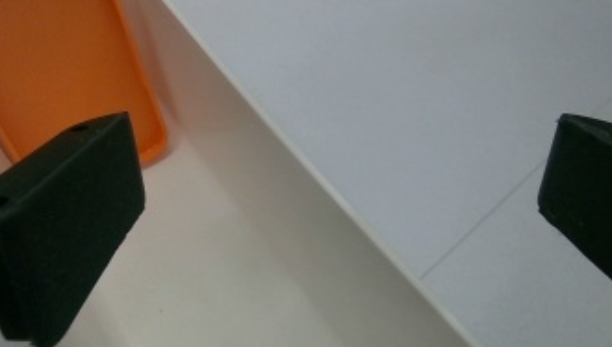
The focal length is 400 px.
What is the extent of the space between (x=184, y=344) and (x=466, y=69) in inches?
11.62

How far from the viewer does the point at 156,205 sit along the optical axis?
0.229 m

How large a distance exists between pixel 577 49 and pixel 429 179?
246mm

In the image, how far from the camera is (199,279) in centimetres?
21.0

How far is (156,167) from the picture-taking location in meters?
0.242

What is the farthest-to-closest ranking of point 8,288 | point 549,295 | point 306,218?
point 549,295 > point 306,218 > point 8,288

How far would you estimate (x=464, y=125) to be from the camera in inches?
11.79

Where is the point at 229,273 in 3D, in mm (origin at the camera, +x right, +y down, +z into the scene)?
(-40, 52, 213)

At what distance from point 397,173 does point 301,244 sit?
107 millimetres

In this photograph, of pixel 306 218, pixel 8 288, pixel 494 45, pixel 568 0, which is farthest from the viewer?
pixel 568 0

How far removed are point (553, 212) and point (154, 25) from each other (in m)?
0.202

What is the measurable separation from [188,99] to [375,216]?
0.421 ft

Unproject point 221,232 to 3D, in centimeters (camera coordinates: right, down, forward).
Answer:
(-4.7, 3.3, 22.5)

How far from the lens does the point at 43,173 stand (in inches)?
2.51

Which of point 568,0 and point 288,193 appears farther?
point 568,0

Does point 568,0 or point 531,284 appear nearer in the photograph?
point 531,284

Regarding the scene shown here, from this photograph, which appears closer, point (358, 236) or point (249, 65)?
point (358, 236)

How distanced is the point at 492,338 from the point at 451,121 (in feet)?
0.506

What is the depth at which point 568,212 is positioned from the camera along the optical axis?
8.0 centimetres

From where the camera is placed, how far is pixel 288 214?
0.593 feet

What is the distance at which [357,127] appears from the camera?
28.4 cm

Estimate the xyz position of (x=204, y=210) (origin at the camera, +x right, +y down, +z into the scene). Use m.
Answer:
(-0.057, 0.021, 0.231)

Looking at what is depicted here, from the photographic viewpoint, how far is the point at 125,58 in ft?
0.710
